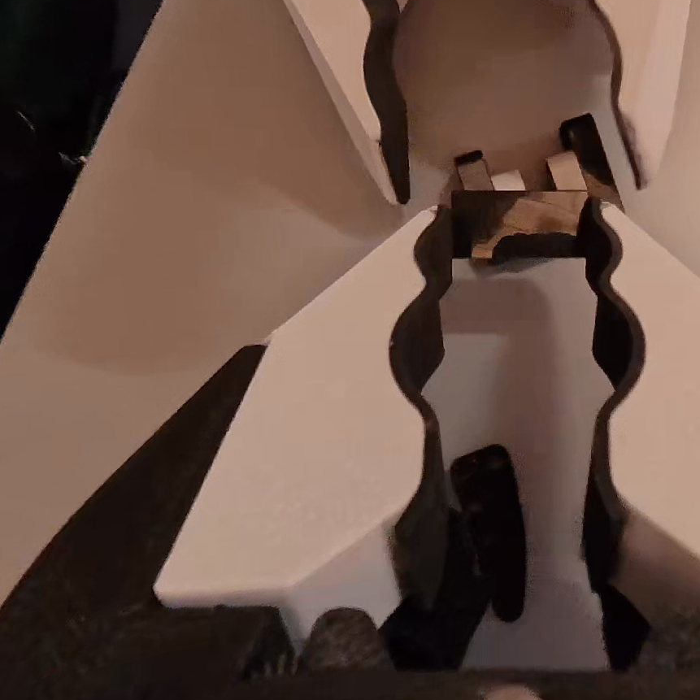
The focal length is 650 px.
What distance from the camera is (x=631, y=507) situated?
67 millimetres

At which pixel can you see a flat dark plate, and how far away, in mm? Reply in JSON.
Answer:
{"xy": [517, 228], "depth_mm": 145}

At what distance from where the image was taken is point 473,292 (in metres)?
0.18

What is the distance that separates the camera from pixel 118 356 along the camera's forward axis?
0.20 meters

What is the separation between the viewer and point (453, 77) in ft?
0.62

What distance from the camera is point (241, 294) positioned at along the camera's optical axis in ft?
0.65

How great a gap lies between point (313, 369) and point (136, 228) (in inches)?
5.25

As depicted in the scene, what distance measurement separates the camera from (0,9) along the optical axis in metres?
0.21

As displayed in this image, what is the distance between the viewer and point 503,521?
160 mm

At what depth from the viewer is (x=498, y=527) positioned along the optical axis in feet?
0.53

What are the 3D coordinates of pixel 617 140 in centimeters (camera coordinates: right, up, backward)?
(7.7, 6.1, -17.1)

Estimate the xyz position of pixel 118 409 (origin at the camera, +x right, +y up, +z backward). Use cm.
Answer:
(-5.7, -1.4, -20.1)

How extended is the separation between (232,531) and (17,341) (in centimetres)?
15.8
